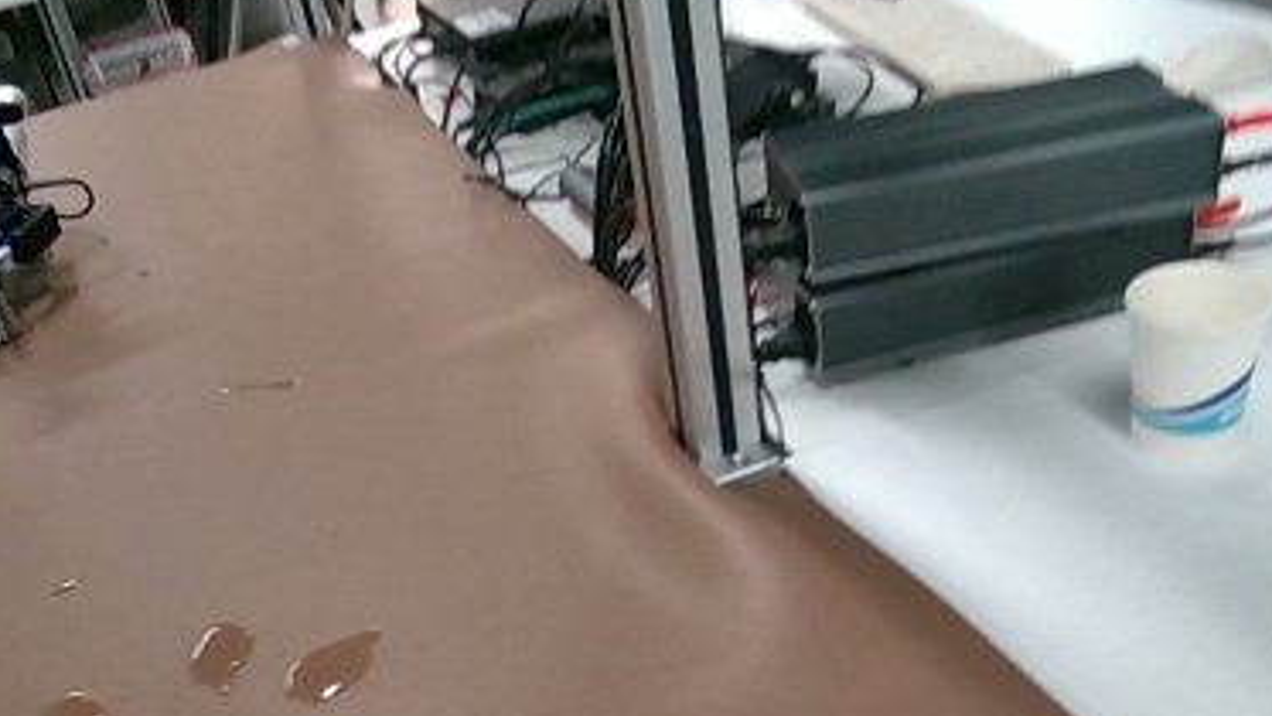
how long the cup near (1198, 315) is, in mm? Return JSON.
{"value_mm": 97}
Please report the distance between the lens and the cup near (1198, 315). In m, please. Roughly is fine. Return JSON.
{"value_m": 0.64}
